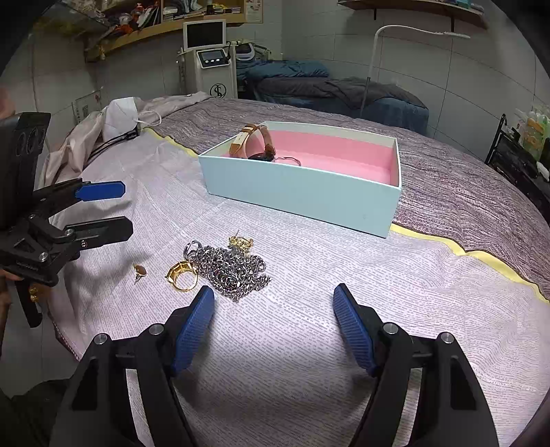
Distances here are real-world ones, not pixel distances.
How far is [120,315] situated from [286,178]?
177mm

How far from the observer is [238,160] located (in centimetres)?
18.5

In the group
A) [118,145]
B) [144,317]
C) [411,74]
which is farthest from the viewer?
[411,74]

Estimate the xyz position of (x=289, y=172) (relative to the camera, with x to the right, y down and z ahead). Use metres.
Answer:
(0.012, -0.048, 0.168)

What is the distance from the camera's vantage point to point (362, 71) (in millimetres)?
1270

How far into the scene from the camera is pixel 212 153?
222mm

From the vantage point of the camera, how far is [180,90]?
133.8 centimetres

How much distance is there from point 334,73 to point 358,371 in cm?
221.4

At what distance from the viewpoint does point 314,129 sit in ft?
0.888

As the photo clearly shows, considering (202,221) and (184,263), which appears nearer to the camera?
(184,263)

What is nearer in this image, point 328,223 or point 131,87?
point 328,223

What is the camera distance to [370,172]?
0.251 metres

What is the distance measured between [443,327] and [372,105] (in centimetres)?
96.5

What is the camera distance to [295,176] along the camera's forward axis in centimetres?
16.8

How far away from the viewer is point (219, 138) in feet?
1.202

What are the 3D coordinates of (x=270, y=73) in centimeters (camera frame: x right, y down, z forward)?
(-3.2, -129.5, 136.8)

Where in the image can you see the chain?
(230, 270)

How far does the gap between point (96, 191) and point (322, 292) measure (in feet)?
0.773
